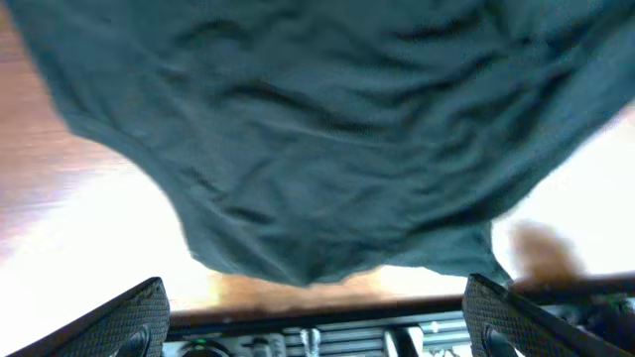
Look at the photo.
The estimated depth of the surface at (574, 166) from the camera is 34.2 cm.
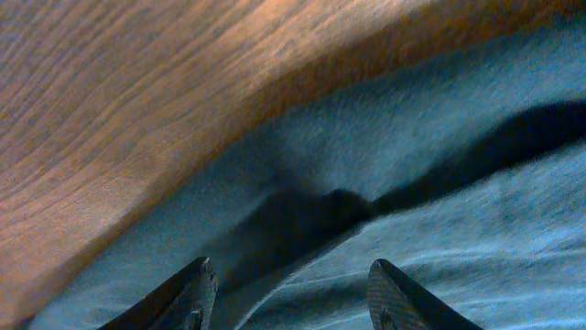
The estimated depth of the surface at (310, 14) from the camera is 8.6 cm.
